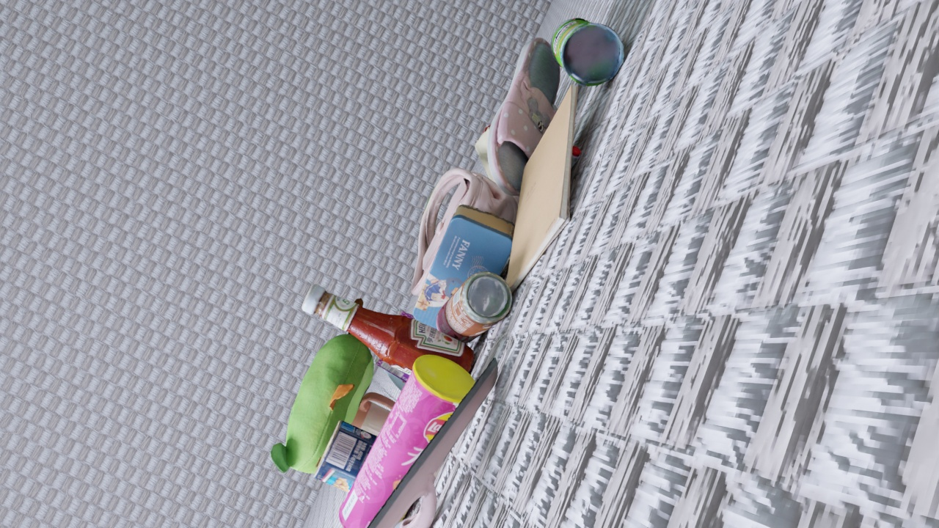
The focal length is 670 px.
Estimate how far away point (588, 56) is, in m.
0.825
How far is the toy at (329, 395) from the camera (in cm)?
93.5
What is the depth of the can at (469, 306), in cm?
77.9
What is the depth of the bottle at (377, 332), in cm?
78.3
